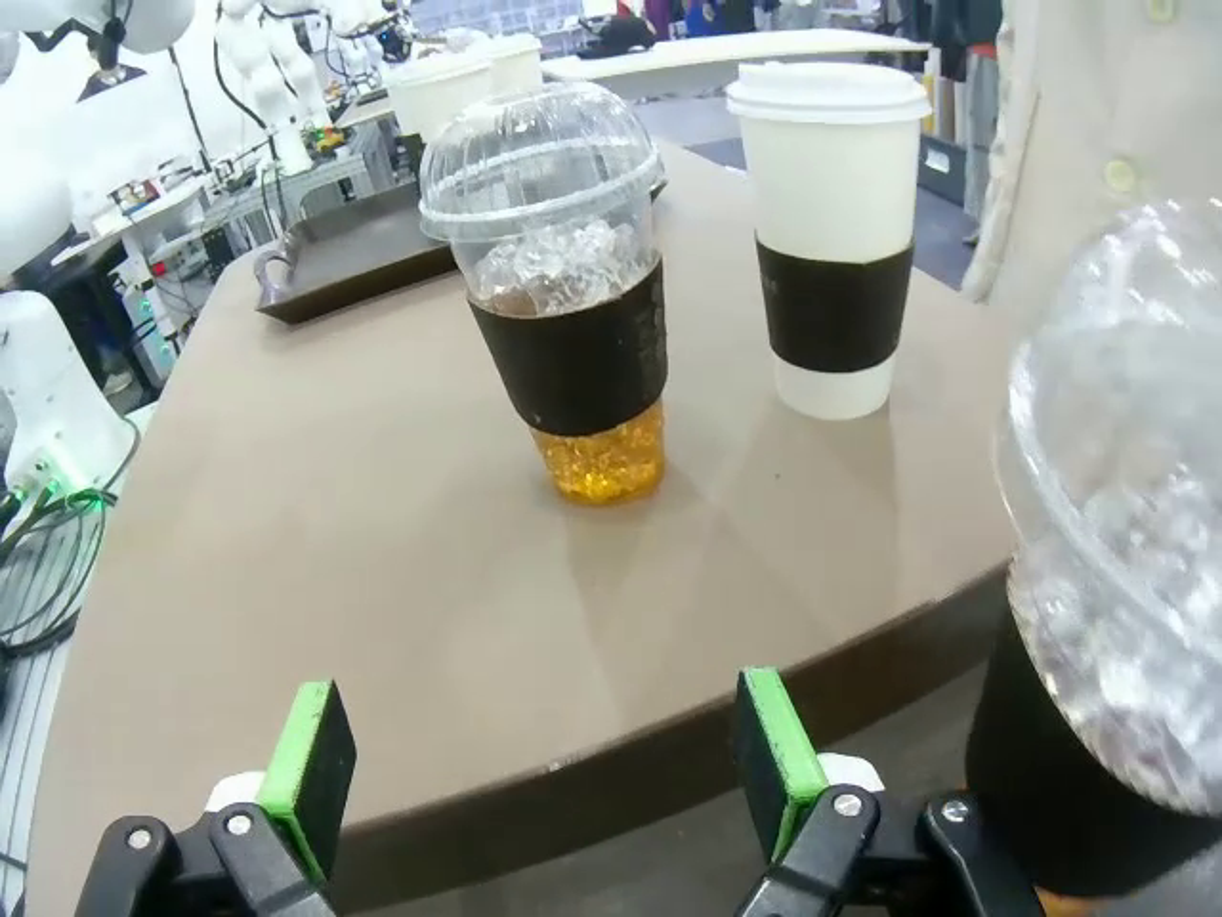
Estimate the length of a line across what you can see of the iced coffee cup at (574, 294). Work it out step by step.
Actual size ≈ 7.4 cm
Edge pixels: (468, 298), (660, 291)
Size in pixels = √((660 - 468)² + (298 - 291)²) = 192 px
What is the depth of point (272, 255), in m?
0.647
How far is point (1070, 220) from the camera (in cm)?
35.1
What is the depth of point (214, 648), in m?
0.283
